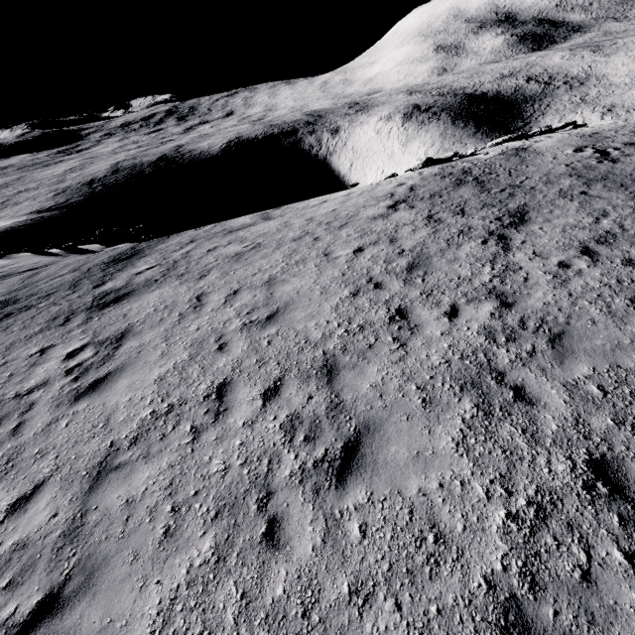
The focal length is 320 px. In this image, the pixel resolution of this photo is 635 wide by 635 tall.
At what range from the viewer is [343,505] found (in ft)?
13.4

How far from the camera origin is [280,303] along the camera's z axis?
8.30m

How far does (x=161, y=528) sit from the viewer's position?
167 inches

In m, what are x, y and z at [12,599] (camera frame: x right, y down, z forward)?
(-3.73, 3.45, 3.88)

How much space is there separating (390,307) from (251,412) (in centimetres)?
385

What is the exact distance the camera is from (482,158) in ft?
55.6

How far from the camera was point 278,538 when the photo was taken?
12.9 ft

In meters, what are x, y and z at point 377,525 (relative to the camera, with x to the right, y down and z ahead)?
(0.73, 2.52, 3.85)

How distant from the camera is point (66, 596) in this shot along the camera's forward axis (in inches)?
150

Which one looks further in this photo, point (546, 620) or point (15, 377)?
point (15, 377)

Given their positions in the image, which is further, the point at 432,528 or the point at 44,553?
the point at 44,553

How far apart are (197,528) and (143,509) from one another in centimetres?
96

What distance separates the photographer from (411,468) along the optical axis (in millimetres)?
4316

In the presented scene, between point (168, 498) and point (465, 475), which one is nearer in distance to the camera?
point (465, 475)

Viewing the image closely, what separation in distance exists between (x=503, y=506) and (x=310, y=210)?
43.0ft

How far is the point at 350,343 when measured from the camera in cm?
655

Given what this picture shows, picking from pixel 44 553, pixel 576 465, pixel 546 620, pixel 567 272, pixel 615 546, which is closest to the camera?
pixel 546 620

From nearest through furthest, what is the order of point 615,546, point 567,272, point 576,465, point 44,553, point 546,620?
point 546,620
point 615,546
point 576,465
point 44,553
point 567,272

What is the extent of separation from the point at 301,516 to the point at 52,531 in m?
3.58

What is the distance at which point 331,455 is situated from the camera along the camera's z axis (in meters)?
4.66

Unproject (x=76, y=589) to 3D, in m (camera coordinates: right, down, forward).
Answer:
(-2.91, 3.30, 3.84)

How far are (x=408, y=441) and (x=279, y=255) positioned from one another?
7730 millimetres

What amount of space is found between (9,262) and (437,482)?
22.5 metres
